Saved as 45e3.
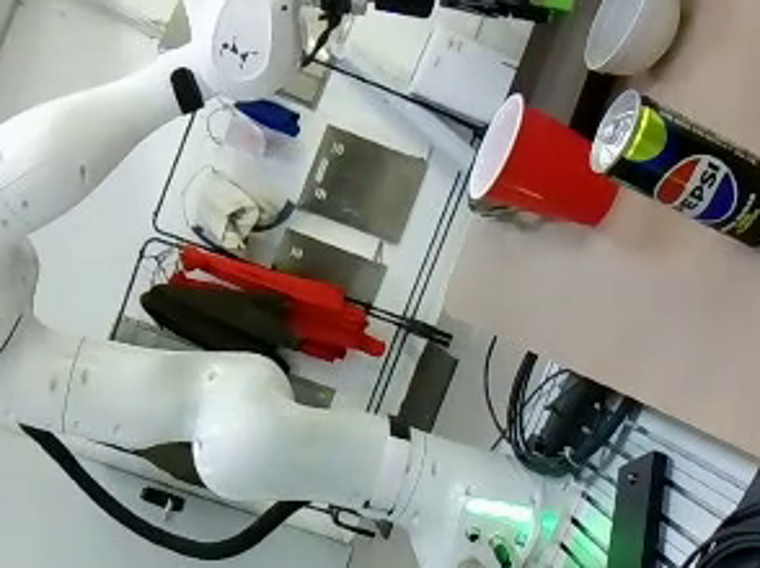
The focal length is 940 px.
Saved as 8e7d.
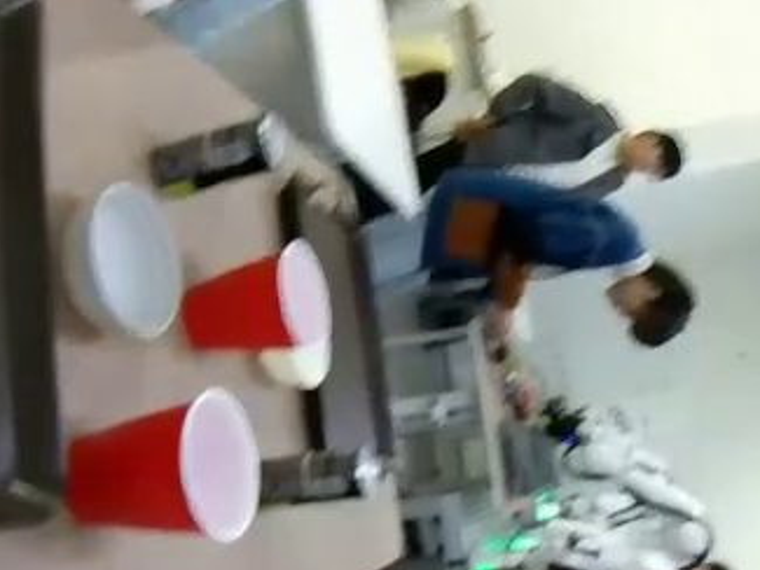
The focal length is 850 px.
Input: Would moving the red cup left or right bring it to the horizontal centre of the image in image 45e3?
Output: left
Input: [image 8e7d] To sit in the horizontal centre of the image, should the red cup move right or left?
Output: right
